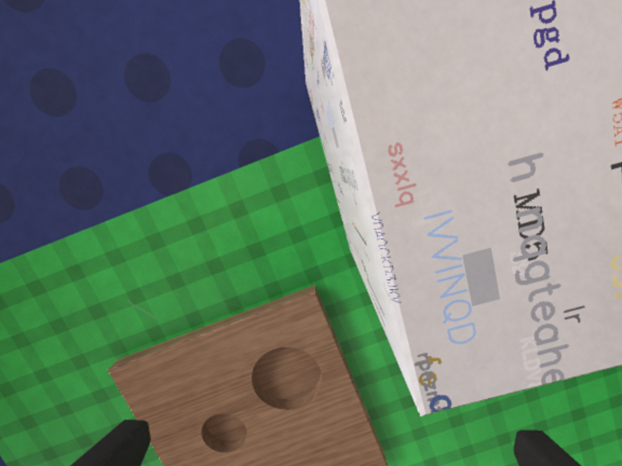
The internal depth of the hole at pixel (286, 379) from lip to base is 0.8cm.
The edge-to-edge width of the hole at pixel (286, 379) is 3.3cm.
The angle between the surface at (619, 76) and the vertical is 90°.
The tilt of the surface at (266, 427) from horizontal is 0°.
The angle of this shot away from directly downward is 11°.
